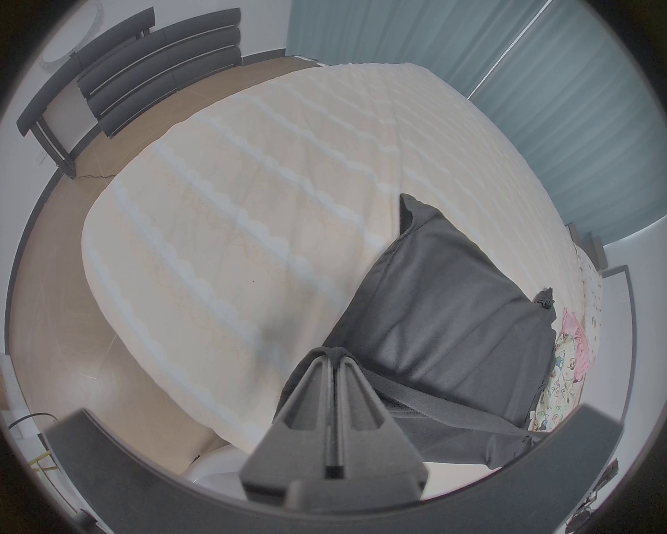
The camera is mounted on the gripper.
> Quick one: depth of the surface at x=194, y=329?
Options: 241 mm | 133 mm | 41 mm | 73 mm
133 mm
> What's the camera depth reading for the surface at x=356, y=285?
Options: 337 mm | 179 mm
179 mm
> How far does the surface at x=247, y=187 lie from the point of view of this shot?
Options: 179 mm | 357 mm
179 mm
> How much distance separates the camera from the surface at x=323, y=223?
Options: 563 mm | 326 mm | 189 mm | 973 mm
189 mm
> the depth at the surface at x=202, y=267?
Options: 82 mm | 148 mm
148 mm
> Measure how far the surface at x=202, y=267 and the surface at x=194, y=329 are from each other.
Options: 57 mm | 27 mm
57 mm
